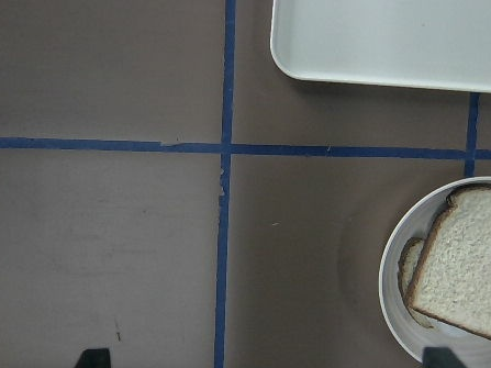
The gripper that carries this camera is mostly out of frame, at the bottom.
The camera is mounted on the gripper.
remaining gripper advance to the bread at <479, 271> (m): 0.31
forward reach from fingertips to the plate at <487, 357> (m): 0.33
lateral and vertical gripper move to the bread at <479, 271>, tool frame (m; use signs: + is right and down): [0.22, 0.07]
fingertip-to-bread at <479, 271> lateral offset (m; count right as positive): 0.22
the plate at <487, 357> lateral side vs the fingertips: right
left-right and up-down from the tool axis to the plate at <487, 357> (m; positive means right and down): [0.25, 0.16]
